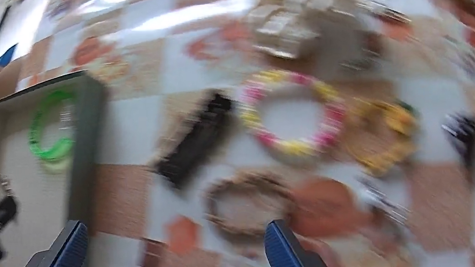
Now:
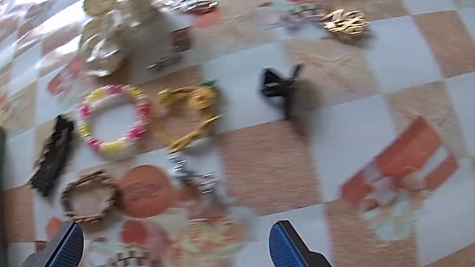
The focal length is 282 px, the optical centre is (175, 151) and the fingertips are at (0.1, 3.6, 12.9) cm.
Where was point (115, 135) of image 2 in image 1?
[293, 133]
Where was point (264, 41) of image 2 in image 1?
[449, 77]
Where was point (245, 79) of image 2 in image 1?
[434, 111]
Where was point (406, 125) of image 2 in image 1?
out of view
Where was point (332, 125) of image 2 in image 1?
out of view
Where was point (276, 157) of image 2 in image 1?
[449, 199]
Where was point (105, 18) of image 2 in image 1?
out of view
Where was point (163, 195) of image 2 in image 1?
[343, 217]
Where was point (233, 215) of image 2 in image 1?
[409, 251]
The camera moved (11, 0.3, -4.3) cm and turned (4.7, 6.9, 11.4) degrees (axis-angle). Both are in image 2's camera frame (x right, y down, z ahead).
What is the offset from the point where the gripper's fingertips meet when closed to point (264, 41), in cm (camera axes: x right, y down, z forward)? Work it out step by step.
Same point in image 1: (449, 77)
Lens distortion: too large to triangulate
Depth by eye ≈ 20.6 cm
Right of the camera ≈ 7.1 cm
Down from the camera ≈ -8.8 cm
Offset = (right, down, depth) - fingertips = (7.1, -8.8, 20.6) - (0.1, 3.6, 12.9) = (7.0, -12.4, 7.7) cm
If I closed now, would that point be between the fingertips? no
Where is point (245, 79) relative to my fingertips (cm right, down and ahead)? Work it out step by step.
Same point in image 1: (434, 111)
Lens distortion: too large to triangulate
Depth by eye ≈ 20.6 cm
Right of the camera ≈ 5.4 cm
Down from the camera ≈ -5.5 cm
Offset = (right, down, depth) - fingertips = (5.4, -5.5, 20.6) - (0.1, 3.6, 12.9) = (5.3, -9.1, 7.7) cm
If I closed now, would that point be between the fingertips? no
